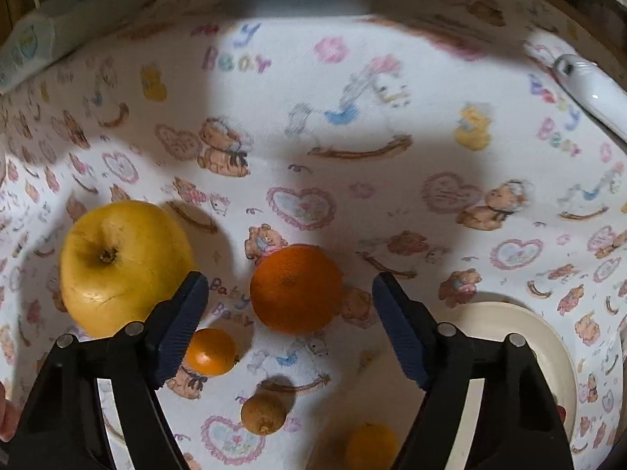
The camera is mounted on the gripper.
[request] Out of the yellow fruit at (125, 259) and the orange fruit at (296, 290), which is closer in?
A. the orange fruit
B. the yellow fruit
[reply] B
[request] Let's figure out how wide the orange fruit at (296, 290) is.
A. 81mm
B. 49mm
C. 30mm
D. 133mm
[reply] B
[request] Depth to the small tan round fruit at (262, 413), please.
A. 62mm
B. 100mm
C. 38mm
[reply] B
